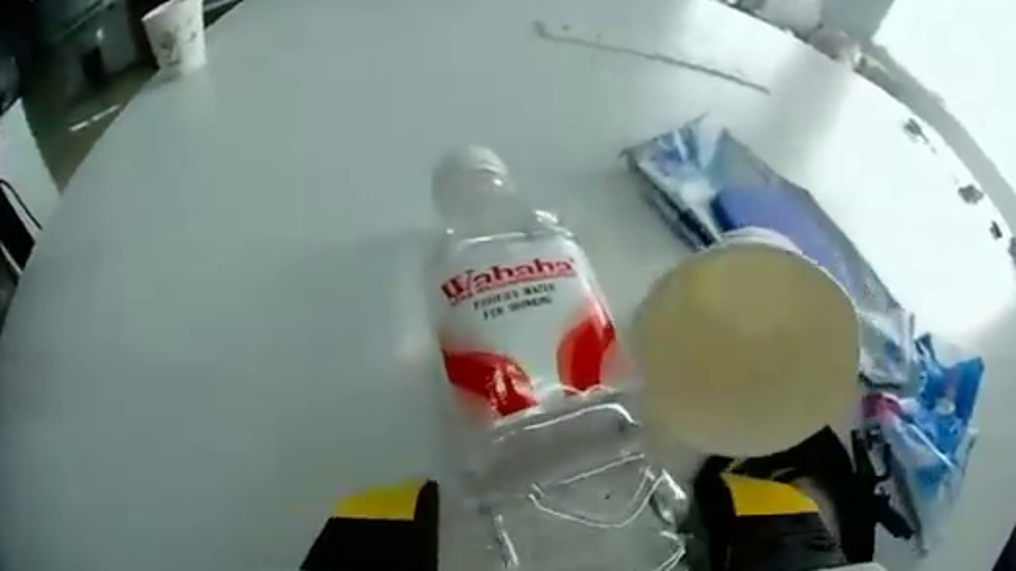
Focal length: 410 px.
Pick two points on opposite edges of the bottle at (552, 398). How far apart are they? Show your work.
True size: about 4.4 cm
Edge pixels: (464, 435), (624, 369)
Apparent size = sqrt((624 - 464)^2 + (435 - 369)^2) = 173 px
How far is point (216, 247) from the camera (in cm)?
14.8
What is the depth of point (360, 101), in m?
0.228
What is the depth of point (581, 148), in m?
0.242
